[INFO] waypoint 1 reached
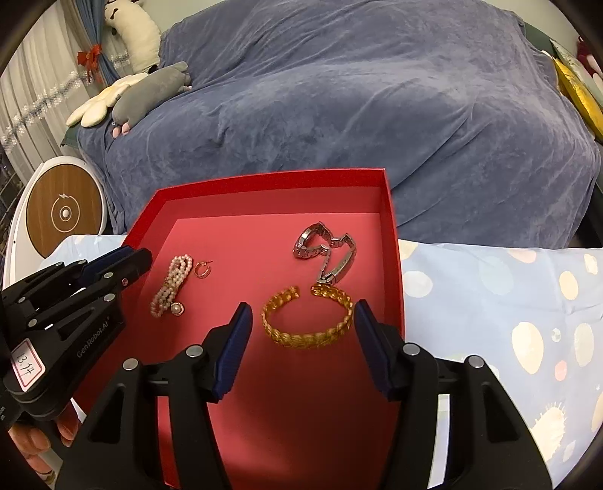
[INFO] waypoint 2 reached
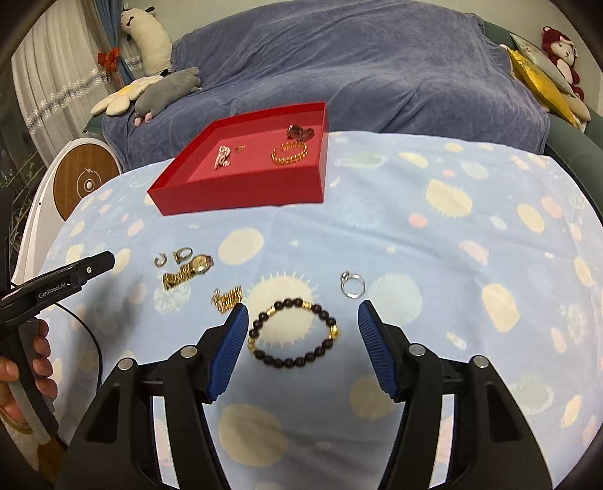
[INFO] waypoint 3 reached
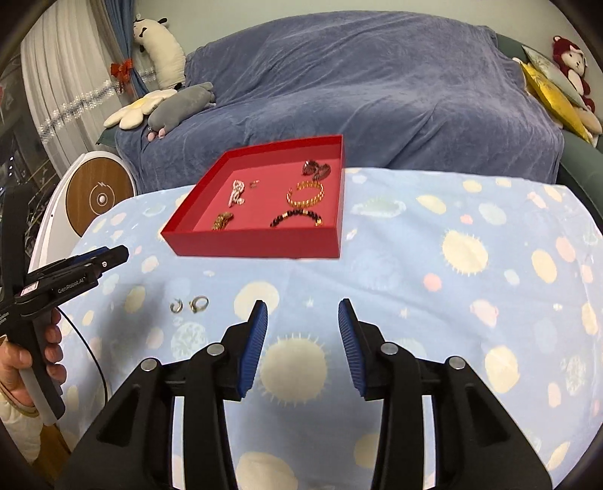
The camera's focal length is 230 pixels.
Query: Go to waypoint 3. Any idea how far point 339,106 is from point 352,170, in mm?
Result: Around 488 mm.
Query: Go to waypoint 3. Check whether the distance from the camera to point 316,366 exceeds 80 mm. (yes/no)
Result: Yes.
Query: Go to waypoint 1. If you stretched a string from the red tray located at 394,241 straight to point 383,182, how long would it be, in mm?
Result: Around 63 mm.
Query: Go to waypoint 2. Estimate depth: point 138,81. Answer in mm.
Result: Around 935 mm.
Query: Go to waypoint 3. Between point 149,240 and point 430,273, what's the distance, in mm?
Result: Around 445 mm.
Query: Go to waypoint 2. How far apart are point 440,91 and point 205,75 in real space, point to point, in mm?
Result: Around 1307 mm.
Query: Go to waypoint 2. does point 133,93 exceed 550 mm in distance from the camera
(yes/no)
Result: Yes.
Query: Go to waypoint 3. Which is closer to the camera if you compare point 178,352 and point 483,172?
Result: Point 178,352.
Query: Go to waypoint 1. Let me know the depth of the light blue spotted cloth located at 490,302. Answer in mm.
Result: Around 135 mm.
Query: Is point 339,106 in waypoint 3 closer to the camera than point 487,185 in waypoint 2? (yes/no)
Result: No.
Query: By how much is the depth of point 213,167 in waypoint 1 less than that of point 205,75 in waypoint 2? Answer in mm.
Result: 394 mm.
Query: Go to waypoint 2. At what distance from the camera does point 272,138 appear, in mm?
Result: Around 400 mm.
